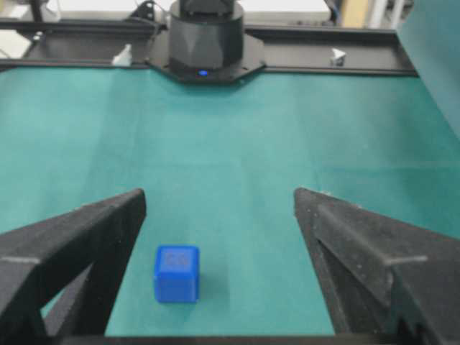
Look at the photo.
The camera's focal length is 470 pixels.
77 mm: is the block at <177, 273> wider than that?
A: Yes B: No
B: No

